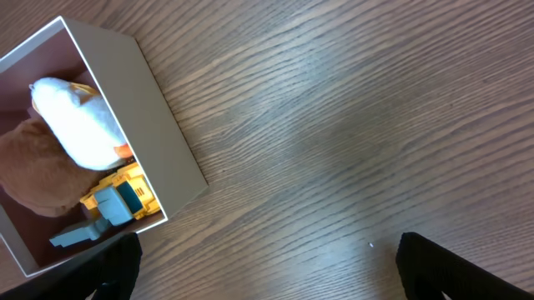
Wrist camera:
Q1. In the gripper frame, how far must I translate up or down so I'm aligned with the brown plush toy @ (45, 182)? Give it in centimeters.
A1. Down 7.3 cm

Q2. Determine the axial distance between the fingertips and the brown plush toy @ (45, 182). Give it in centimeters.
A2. 16.0 cm

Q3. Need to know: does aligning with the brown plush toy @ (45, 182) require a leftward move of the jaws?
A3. Yes

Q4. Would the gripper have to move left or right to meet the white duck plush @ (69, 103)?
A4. Left

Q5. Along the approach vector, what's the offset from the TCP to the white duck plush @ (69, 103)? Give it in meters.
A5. 0.183 m

